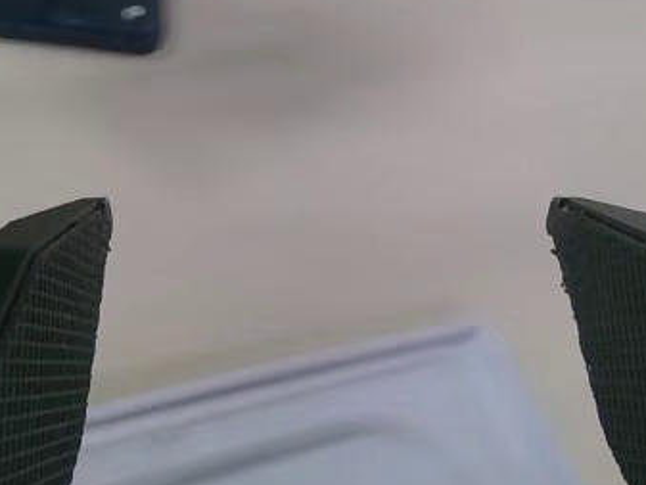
The camera is separated from the point at x=171, y=23 by 11.4 inches.
Comparing the point at x=175, y=68 and the point at x=311, y=388, the smaller distance from the camera belongs to the point at x=311, y=388.
Relative to the camera, the point at x=160, y=428 sits at a depth of 7.7 inches.
